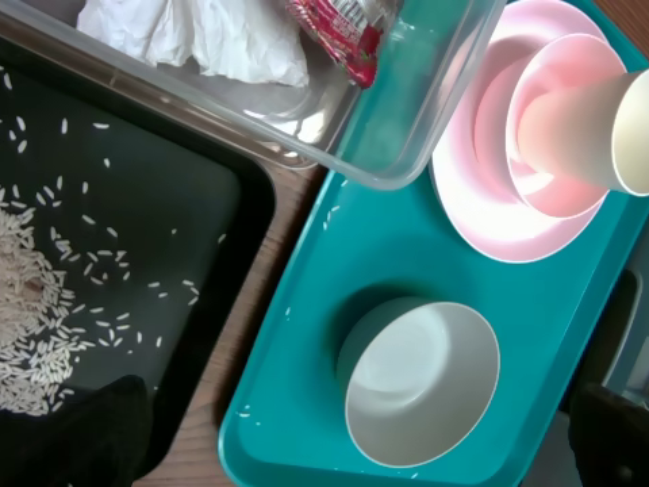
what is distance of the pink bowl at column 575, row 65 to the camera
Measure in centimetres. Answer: ~29.1 cm
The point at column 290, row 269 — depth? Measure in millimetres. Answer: ~274 mm
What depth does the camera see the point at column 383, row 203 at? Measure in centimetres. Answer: ~29.7 cm
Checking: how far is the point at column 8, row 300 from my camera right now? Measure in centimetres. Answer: ~23.5 cm
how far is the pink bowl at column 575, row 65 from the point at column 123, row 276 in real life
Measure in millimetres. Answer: ~321 mm
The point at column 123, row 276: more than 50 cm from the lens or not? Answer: no
